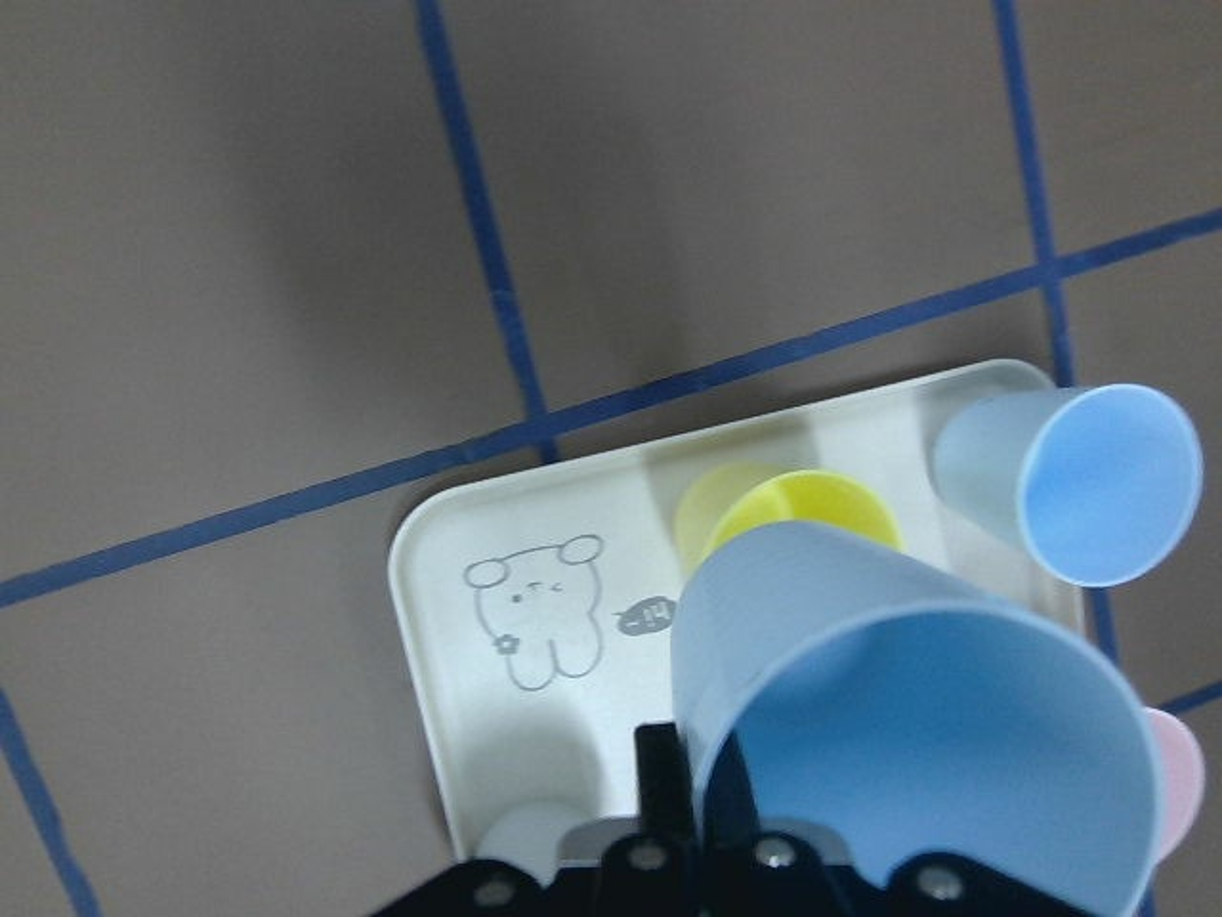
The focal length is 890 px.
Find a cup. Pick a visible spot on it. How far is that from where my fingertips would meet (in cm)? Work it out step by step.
Where the fingertips would meet: pixel (684, 779), depth ~ 16.0 cm
Cup: pixel (1079, 476), depth ~ 37.5 cm
Ahead = object depth - fingertip depth = 37.5 - 16.0 = 21.5 cm
Right of the fingertips ~ 18.4 cm
Down from the fingertips ~ -5.1 cm
Straight-line distance = sqrt(ahead**2 + right**2 + down**2) = sqrt(21.5**2 + 18.4**2 + (-5.1)**2) = 28.8 cm
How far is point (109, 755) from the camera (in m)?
0.356
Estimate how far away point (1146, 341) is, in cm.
41.5
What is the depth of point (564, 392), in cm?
36.8
